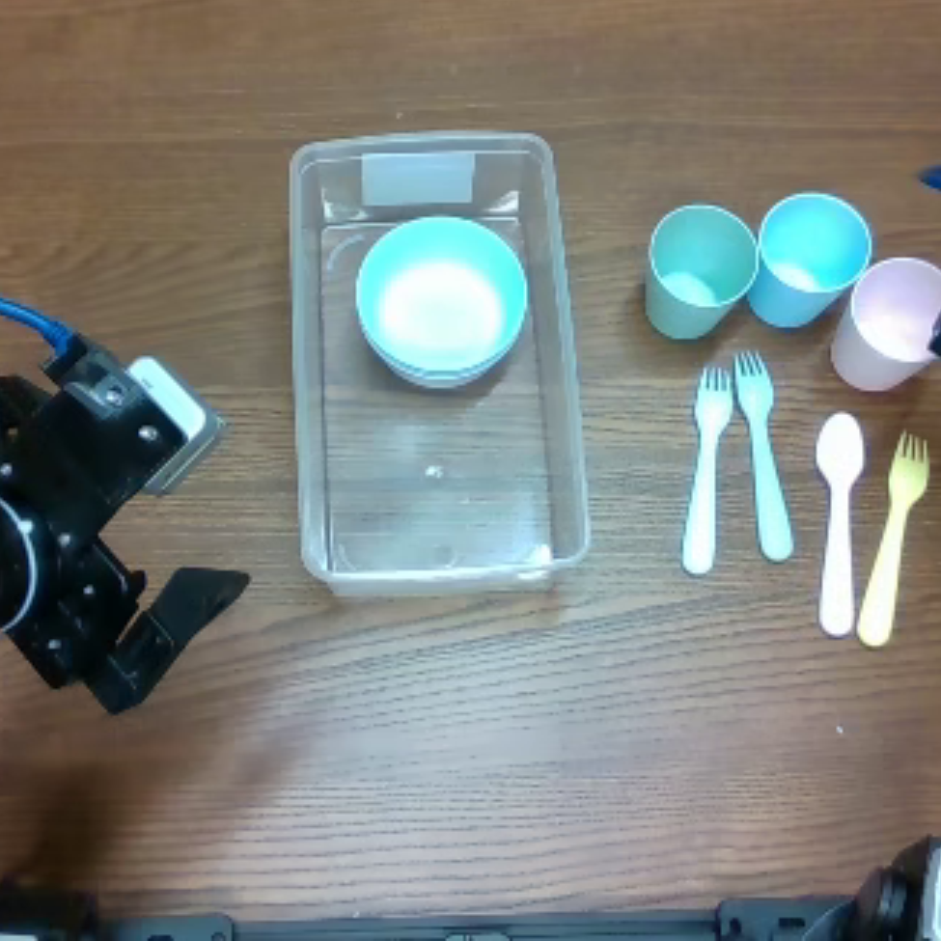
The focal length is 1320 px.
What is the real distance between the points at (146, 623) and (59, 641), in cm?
3.5
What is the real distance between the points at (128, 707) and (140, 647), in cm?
2.7
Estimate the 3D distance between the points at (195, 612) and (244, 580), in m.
0.064
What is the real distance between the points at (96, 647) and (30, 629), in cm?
3.2
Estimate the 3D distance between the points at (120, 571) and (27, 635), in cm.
5.9
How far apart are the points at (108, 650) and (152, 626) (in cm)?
2.7
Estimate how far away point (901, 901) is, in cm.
70.2
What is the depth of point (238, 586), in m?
0.581
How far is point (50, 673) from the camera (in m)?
0.531
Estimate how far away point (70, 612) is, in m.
0.522
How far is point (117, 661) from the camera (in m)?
0.540
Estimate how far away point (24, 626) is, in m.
0.536
